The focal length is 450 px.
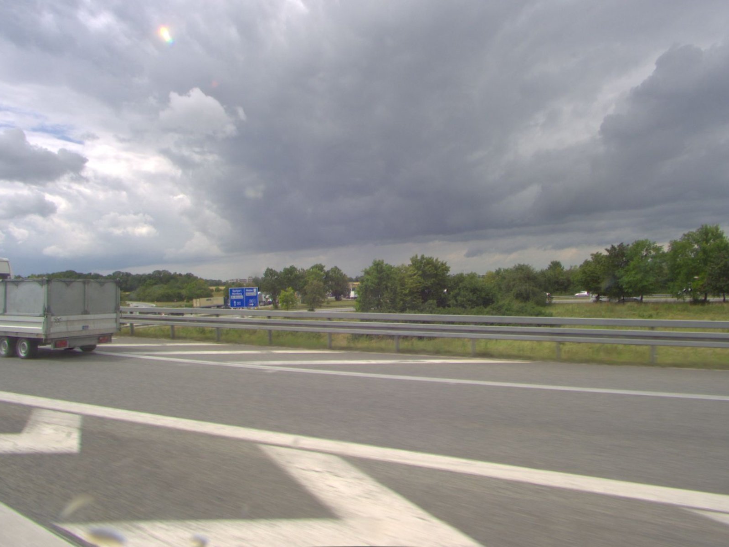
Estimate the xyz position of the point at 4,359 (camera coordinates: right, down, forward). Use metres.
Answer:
(-7.81, 1.80, 9.63)

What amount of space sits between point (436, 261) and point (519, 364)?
195 ft

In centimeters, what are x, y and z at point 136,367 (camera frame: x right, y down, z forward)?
(-448, 178, 876)

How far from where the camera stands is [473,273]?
2632 inches

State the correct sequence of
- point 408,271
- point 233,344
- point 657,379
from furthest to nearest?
point 408,271
point 233,344
point 657,379

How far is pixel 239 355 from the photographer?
34.7 feet

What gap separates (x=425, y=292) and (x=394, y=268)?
7.34m

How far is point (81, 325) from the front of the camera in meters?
9.80

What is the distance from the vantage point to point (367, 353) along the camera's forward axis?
11.7 meters

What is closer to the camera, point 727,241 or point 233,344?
point 233,344

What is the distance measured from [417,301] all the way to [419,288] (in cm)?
587

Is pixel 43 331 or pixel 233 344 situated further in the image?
pixel 233 344

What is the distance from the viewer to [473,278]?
6569 centimetres

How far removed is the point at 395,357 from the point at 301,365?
2.48 metres

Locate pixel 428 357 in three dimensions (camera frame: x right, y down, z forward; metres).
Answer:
(1.53, 1.92, 10.60)

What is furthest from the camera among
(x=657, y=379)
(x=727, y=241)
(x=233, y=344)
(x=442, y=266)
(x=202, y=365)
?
(x=727, y=241)

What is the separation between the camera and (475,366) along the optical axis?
9.28 meters

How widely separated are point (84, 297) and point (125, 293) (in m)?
1.02

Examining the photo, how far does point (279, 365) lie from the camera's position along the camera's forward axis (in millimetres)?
9101

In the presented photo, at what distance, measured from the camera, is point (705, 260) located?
77.8 m

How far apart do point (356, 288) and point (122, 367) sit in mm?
56449

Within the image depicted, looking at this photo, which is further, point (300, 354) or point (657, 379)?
point (300, 354)

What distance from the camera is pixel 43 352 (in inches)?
389
